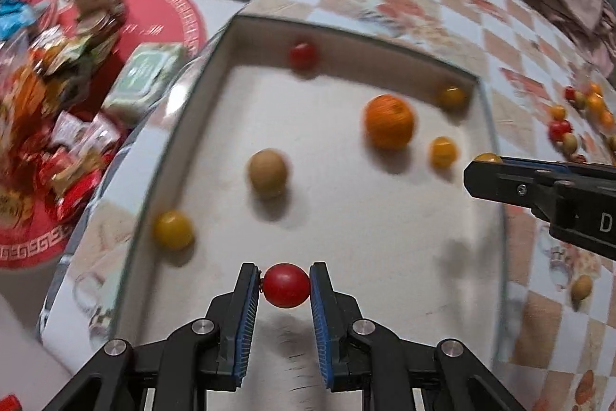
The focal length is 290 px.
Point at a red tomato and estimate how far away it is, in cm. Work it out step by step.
Position in the image: (287, 285)
Edge pixels: (282, 308), (290, 263)
Apparent size = sqrt((290 - 282)^2 + (308 - 263)^2) = 46 px
True size: about 1.9 cm
Depth = focal length * true size / apparent size = 290 * 1.9 / 46 = 12.0 cm
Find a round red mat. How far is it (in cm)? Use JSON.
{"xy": [168, 16], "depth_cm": 51.0}
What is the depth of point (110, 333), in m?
0.11
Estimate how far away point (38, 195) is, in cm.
36.6
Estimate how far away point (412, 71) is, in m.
0.20
